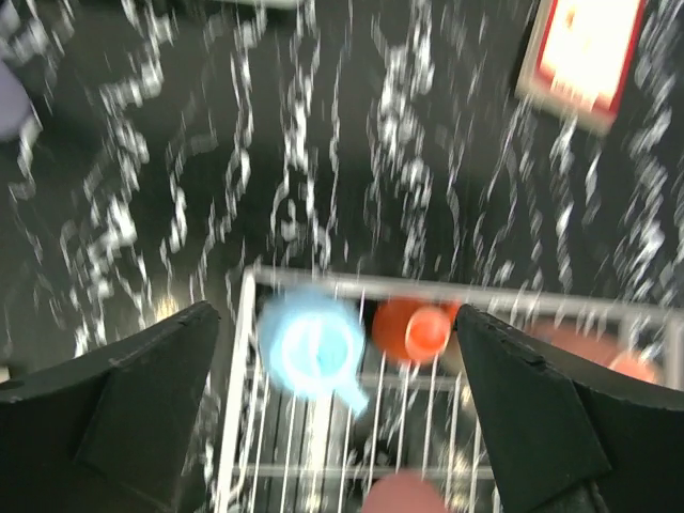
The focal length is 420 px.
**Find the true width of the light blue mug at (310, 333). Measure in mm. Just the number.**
74

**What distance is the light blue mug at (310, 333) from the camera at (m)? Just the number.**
0.268

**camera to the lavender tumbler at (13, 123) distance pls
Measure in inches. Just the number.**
14.8

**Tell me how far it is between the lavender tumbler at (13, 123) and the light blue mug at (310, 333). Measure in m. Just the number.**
0.345

